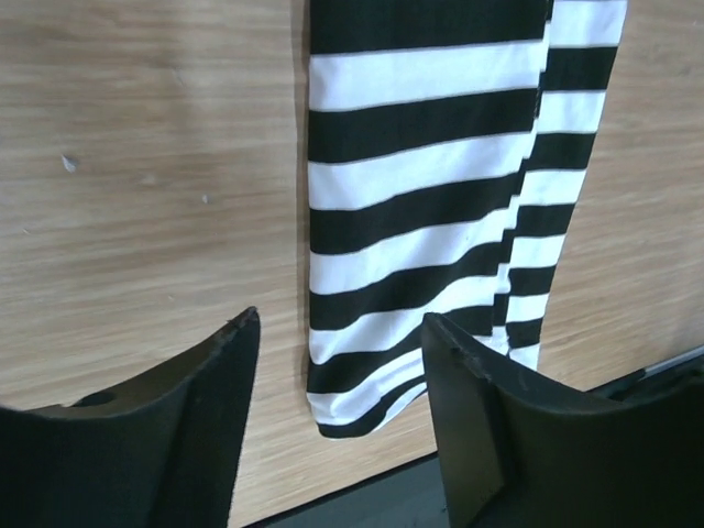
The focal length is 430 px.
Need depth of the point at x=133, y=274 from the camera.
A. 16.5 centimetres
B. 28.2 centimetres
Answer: A
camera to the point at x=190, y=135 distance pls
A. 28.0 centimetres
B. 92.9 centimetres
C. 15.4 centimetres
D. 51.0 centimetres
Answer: C
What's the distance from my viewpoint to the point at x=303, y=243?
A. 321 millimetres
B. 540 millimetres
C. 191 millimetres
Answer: C
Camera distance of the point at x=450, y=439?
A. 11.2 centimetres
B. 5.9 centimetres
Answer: A
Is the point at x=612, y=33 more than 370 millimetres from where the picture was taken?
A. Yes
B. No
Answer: B
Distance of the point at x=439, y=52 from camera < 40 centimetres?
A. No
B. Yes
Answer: B
